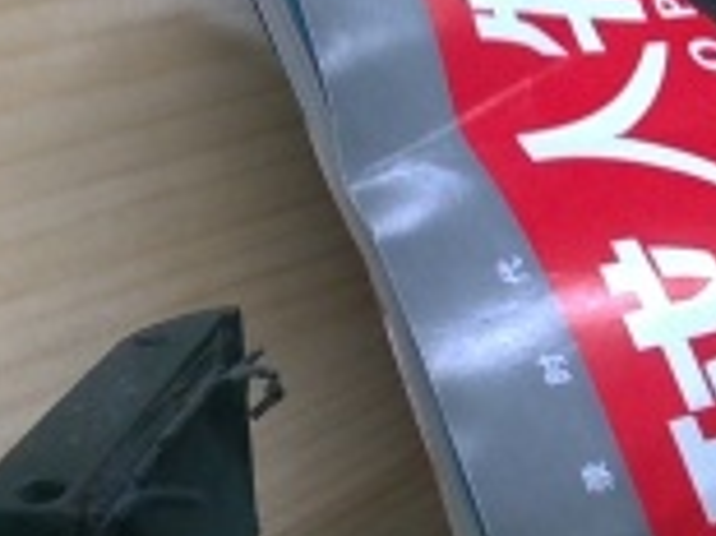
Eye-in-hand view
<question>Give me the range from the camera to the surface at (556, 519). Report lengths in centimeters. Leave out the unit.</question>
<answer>8.5</answer>
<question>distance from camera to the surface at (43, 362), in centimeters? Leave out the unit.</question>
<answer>14.7</answer>
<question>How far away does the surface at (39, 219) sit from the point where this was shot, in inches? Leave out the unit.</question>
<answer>6.3</answer>
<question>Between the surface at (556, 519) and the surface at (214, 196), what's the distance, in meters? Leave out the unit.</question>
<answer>0.100</answer>
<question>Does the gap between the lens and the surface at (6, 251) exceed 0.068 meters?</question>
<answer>yes</answer>
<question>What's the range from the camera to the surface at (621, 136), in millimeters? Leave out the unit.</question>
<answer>126</answer>
